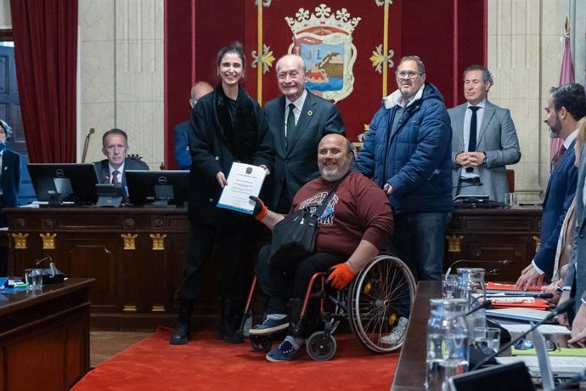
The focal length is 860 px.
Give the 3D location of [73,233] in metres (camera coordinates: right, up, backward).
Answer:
(-1.45, -0.25, -5.70)

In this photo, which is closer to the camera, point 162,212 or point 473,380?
point 473,380

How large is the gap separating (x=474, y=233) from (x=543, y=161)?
2.47m

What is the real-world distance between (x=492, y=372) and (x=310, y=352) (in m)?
3.12

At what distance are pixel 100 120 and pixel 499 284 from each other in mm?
5462

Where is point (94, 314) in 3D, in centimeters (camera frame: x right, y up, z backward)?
(-130, -78, -564)

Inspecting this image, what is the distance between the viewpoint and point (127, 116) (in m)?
7.96

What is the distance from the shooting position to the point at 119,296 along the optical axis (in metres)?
5.62

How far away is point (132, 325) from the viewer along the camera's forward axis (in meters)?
5.59

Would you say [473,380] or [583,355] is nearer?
[473,380]

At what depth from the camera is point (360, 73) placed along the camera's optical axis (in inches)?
308

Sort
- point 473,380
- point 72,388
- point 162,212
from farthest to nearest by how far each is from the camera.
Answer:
point 162,212
point 72,388
point 473,380

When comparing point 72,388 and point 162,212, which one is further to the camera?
point 162,212

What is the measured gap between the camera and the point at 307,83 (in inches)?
309

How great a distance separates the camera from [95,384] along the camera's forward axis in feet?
12.9

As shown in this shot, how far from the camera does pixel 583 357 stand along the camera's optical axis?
6.08 ft

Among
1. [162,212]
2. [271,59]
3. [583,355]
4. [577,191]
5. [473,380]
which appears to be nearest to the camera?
[473,380]

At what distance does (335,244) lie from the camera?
14.9 ft

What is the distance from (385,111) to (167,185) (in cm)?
157

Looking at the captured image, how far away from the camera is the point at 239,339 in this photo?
16.3ft

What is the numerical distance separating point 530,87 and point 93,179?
392cm

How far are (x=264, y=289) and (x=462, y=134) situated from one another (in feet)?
6.67

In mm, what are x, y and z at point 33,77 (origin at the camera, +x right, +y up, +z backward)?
(-2410, 1093, -8000)
